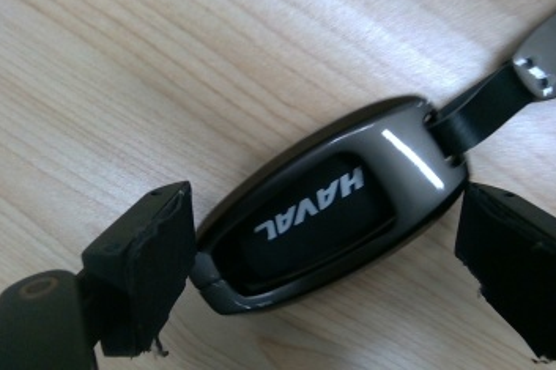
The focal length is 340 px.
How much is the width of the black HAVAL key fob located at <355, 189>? 4 cm.
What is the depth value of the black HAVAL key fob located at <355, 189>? 10 cm.
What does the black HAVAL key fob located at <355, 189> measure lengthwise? 8 cm.
